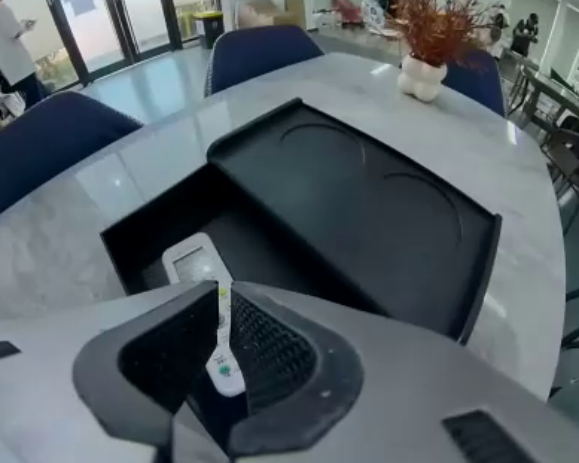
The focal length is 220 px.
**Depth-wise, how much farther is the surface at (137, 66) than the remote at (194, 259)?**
about 212.2cm

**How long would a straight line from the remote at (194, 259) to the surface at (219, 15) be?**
about 383.7cm

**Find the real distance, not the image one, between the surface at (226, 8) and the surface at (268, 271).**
about 410.7cm

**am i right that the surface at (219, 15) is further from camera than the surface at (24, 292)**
yes

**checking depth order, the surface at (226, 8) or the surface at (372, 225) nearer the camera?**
the surface at (372, 225)

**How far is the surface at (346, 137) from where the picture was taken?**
about 21.8cm

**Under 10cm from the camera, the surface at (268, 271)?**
no

